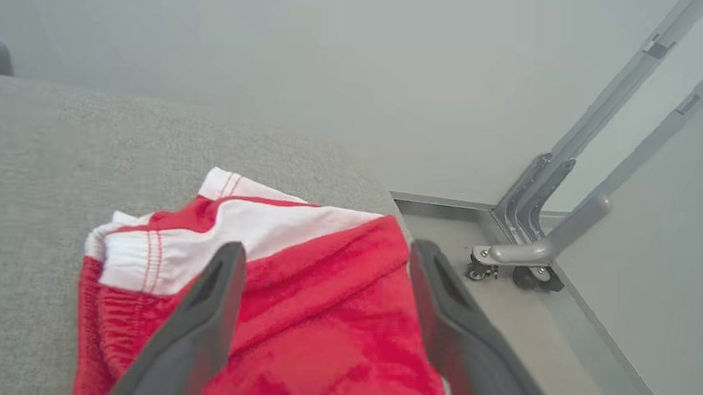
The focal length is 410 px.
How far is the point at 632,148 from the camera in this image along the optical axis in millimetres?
799

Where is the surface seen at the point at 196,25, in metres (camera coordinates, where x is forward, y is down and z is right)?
(0.525, -0.222, -0.201)

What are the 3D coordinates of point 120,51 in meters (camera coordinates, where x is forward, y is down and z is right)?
(0.521, -0.191, -0.302)

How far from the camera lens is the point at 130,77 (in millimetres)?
547

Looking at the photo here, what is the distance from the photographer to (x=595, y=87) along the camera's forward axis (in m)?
0.771

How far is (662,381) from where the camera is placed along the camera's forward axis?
0.622 metres

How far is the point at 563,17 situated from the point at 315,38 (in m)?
0.383

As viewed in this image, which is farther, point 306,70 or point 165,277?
point 306,70

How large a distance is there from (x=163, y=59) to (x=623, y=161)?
2.492 ft

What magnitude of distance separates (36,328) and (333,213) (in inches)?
4.84

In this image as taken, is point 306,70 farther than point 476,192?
No

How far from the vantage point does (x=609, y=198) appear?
0.749m

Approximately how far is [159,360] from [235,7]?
1.776ft

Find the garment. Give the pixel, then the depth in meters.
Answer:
(305, 348), 0.151 meters

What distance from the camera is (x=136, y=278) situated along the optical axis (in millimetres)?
124

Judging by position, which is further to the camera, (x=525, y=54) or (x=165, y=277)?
(x=525, y=54)

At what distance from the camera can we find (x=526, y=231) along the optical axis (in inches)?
37.35

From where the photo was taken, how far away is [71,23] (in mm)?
483
